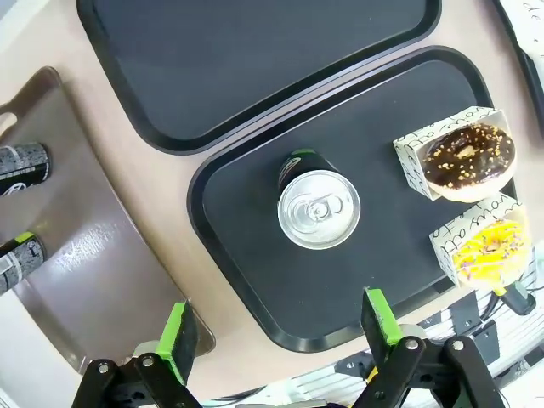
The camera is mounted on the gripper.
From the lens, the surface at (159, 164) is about 0.297 m away.
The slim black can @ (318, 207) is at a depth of 0.189 m.
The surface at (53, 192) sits 0.304 m from the camera.
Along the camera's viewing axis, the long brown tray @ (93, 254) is 0.331 m out.
